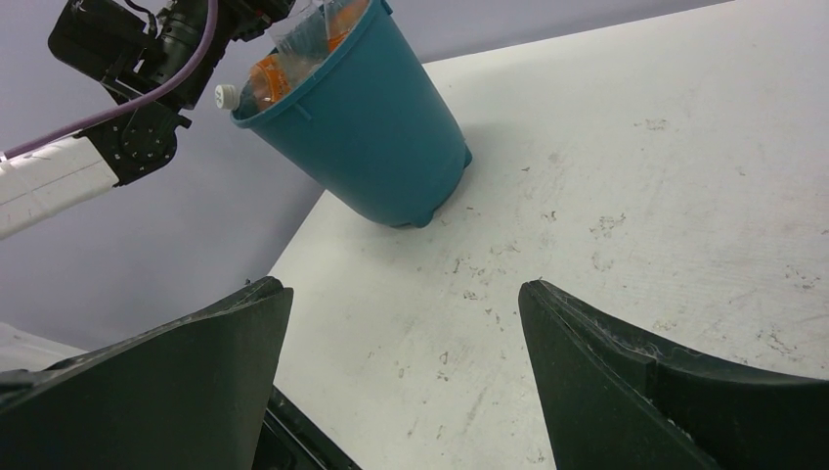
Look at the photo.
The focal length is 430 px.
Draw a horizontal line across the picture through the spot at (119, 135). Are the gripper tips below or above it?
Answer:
The gripper tips appear below the spot at (119, 135) in the picture.
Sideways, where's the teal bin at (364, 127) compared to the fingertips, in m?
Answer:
From here, 0.051 m left.
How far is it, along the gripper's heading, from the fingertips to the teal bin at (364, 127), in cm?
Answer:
I'd say 33.1 cm.
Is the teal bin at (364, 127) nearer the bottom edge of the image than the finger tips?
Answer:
No.
